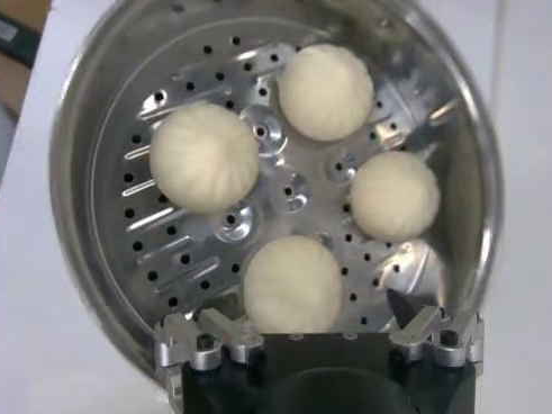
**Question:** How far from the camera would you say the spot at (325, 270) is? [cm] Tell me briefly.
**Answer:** The depth is 25.0 centimetres.

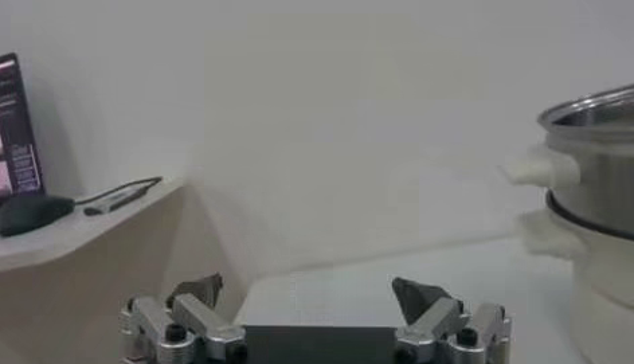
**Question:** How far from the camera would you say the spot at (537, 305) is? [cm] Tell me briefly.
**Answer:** The depth is 51.1 centimetres.

